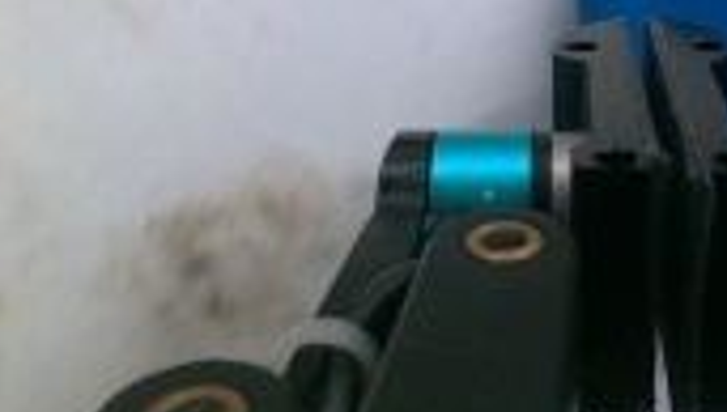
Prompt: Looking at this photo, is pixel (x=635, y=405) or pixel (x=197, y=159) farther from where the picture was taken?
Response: pixel (x=197, y=159)

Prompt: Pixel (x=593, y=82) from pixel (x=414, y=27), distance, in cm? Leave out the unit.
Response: 5.0

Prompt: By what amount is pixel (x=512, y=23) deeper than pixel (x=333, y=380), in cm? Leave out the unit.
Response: 7.2

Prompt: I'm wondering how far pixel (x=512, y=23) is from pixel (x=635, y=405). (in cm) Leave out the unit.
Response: 7.4

